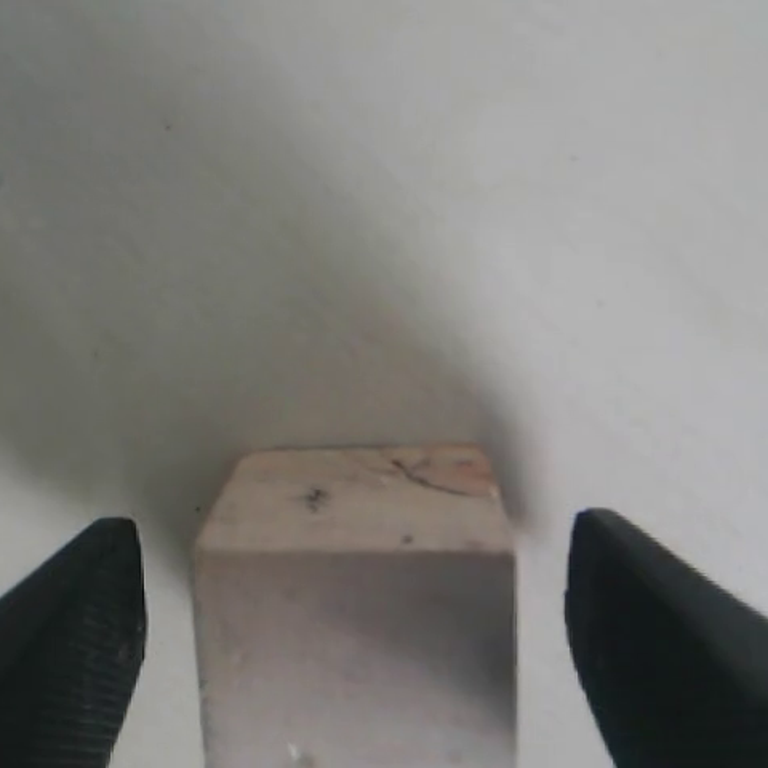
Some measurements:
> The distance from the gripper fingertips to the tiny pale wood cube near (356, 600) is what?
2.2 centimetres away.
